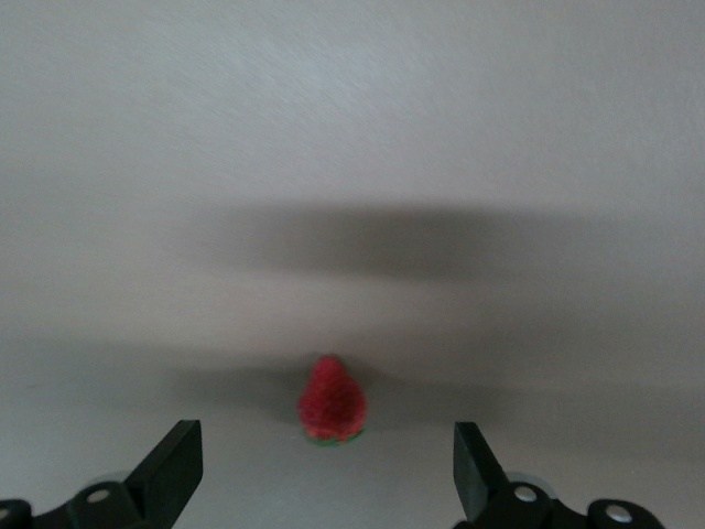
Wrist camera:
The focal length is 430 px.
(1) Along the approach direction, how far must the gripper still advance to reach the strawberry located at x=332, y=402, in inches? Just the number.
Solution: 1.1
